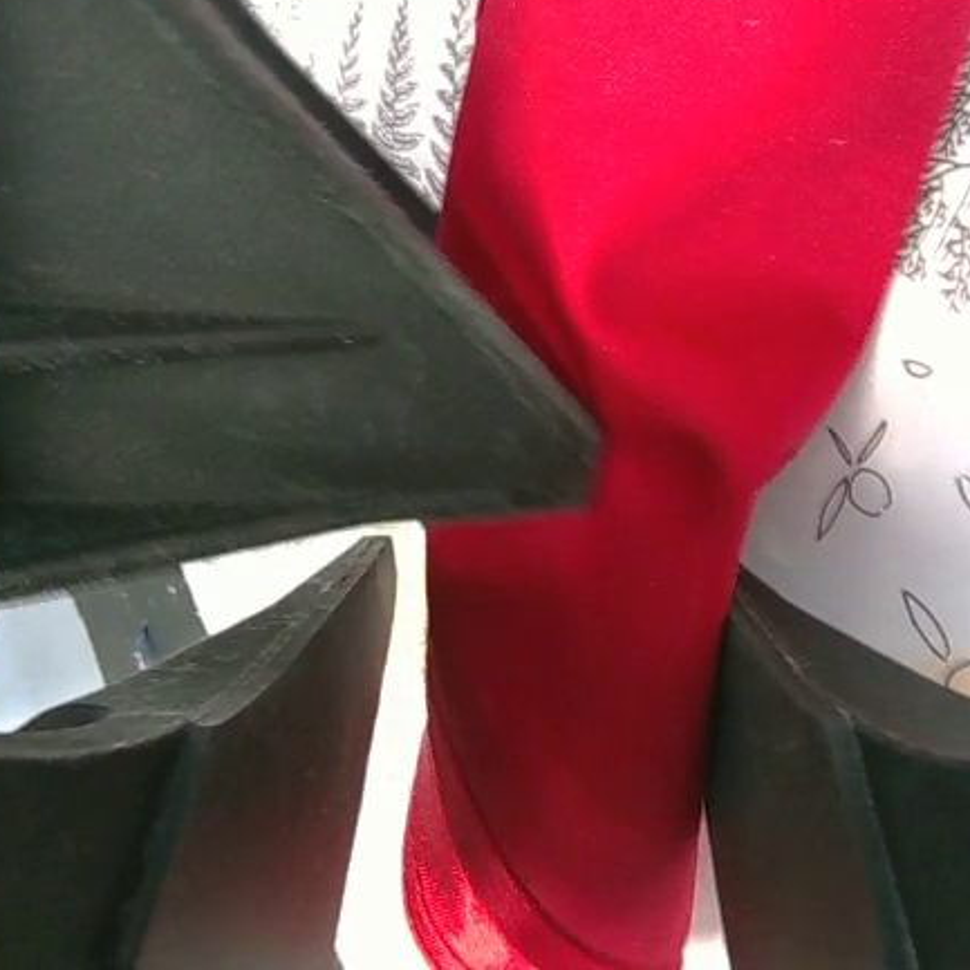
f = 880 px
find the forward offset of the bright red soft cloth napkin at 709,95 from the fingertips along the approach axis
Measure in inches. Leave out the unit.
0.5

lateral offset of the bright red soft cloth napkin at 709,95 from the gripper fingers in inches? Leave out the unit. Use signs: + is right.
+0.8

